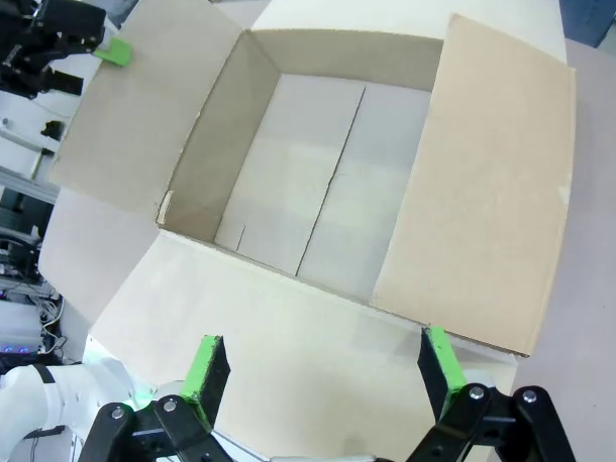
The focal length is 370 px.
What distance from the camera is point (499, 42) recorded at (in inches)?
9.39

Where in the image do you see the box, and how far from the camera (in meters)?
(216,158), 0.405 meters

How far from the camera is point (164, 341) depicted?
0.276 m

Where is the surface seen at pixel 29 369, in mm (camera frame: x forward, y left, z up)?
(433, 445, -219)

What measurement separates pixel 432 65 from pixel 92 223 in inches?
21.78

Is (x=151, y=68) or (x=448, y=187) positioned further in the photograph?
(x=151, y=68)

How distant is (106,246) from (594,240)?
646 millimetres

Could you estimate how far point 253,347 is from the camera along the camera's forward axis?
260mm

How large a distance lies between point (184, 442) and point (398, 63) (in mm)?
380

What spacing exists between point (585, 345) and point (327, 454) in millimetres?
266

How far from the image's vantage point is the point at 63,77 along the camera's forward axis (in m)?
0.295

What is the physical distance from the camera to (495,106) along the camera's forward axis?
231mm

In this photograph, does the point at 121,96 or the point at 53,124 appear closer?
the point at 121,96

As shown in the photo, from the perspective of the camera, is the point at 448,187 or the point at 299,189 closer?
the point at 448,187

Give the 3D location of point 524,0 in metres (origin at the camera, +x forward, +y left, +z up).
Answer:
(0.280, -0.226, 0.243)

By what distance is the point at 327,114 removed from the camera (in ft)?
1.388

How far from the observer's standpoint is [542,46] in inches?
10.10

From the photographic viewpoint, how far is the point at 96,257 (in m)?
0.519
